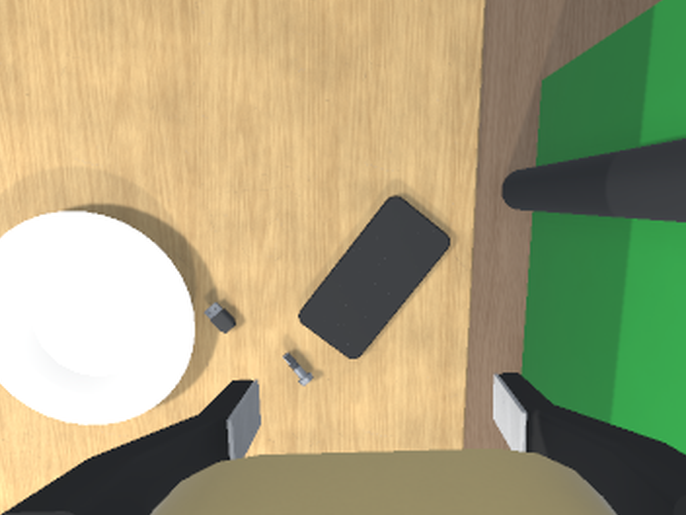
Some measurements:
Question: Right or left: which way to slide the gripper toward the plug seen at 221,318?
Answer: left

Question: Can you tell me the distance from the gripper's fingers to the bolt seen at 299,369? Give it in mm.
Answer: 288 mm

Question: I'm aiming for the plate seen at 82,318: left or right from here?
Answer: left

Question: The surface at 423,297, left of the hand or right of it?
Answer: right

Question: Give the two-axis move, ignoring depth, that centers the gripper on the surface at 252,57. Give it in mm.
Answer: left by 102 mm and up by 188 mm

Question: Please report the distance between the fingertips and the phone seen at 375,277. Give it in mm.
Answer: 268 mm

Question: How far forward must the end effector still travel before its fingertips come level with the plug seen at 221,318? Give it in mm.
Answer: 264 mm

